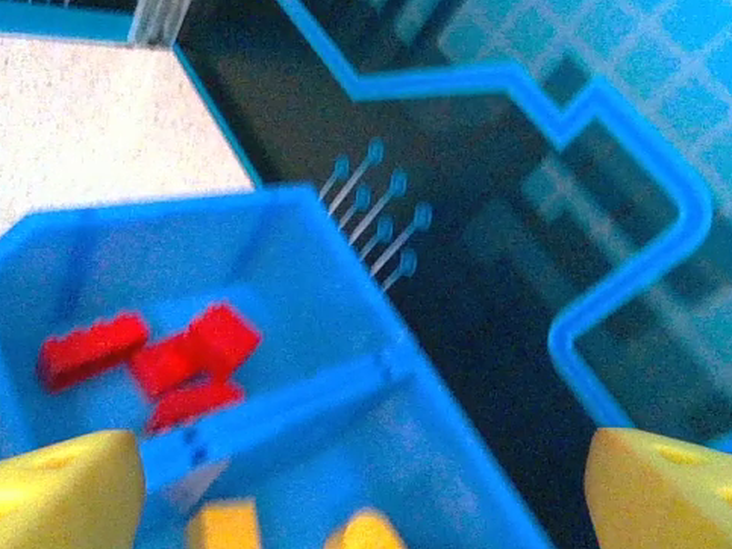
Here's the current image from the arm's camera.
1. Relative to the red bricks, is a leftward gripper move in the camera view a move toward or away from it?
toward
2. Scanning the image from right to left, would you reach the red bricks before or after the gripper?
after
